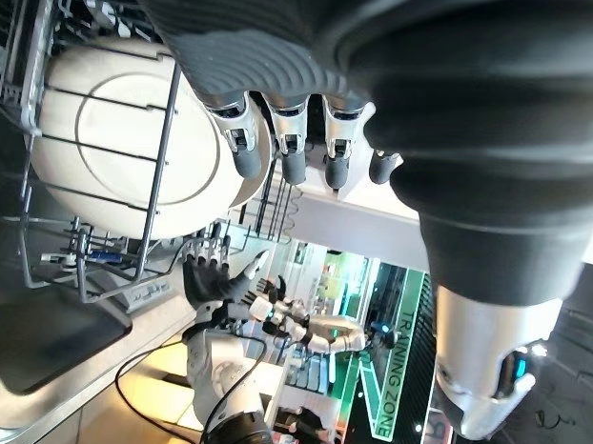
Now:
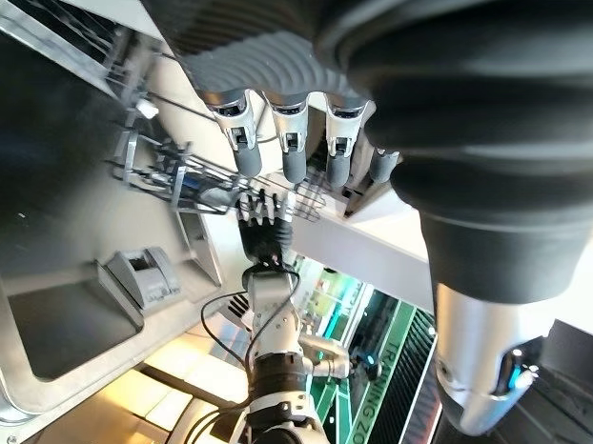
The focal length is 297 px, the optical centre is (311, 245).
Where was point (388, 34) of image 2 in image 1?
on the gripper
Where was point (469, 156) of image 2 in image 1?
on the gripper
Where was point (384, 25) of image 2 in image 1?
on the gripper
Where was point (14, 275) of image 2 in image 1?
out of view
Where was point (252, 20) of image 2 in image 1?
on the gripper
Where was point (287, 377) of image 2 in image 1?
moved
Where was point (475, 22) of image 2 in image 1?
on the gripper
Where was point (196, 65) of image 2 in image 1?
on the gripper
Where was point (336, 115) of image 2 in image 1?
on the gripper
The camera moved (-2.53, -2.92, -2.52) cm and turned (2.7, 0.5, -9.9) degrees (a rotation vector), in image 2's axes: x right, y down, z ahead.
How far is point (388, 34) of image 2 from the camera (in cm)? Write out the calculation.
Match in image 1: it moves with the camera, so can't triangulate
Depth ≈ 5.0 cm
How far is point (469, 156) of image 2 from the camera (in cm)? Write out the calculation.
Match in image 1: it moves with the camera, so can't triangulate
Depth ≈ 5.4 cm
